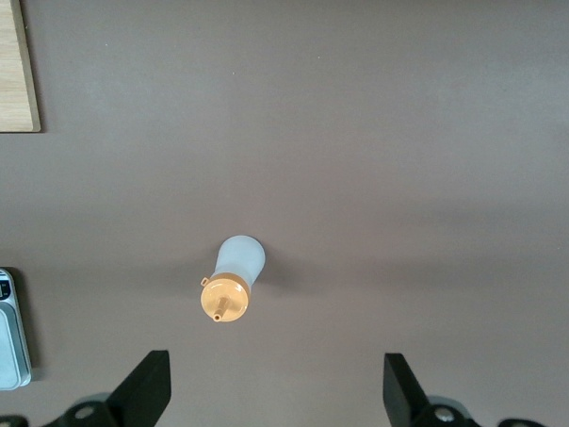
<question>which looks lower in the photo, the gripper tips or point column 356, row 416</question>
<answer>point column 356, row 416</answer>
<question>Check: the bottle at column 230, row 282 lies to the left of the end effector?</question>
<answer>yep</answer>
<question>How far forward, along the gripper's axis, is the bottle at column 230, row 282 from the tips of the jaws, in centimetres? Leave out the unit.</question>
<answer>23.7</answer>
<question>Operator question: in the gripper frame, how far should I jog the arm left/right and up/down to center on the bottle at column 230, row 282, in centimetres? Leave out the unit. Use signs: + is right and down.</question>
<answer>[-6.8, 2.8]</answer>
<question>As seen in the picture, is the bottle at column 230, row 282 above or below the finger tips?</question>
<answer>above</answer>
